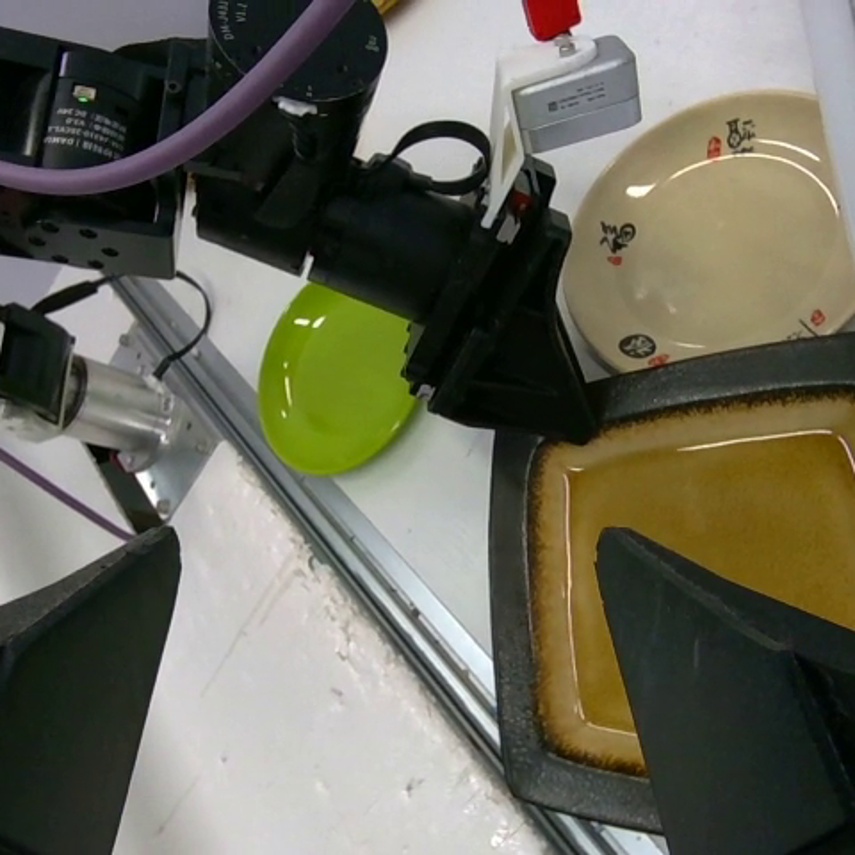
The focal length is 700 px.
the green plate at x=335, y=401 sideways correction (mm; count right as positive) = -35
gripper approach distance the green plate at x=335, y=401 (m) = 0.26
